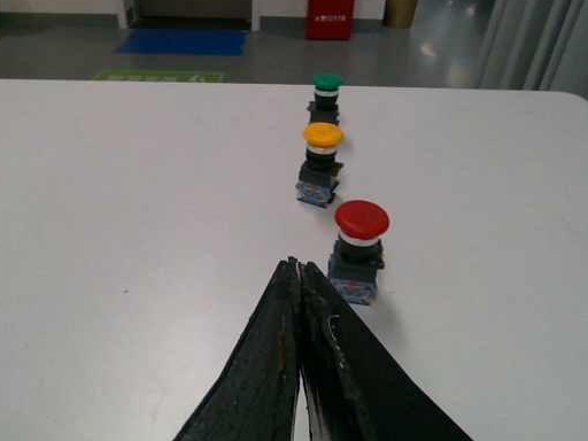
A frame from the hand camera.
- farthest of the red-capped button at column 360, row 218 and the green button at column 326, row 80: green button
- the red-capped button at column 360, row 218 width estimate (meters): 0.04
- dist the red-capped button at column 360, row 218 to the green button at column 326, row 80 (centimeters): 27
